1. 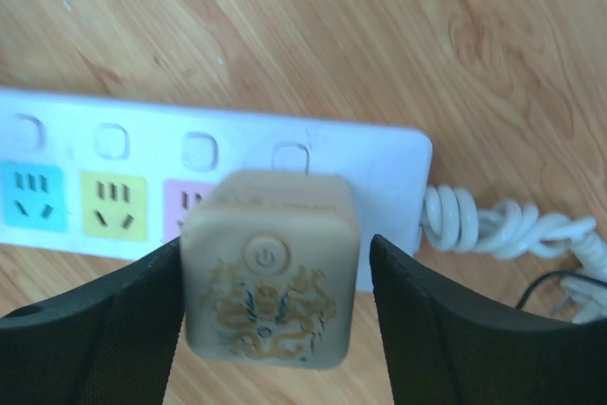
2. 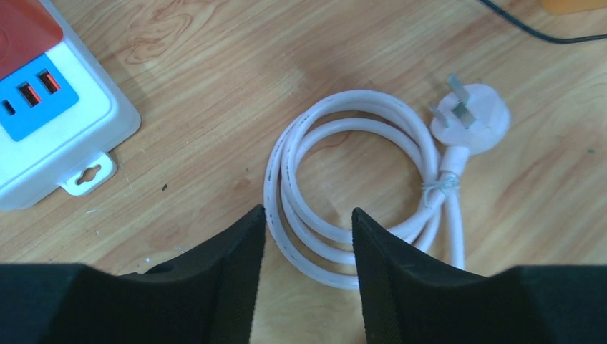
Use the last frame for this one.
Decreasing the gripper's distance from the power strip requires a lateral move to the left.
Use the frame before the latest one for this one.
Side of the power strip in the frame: left.
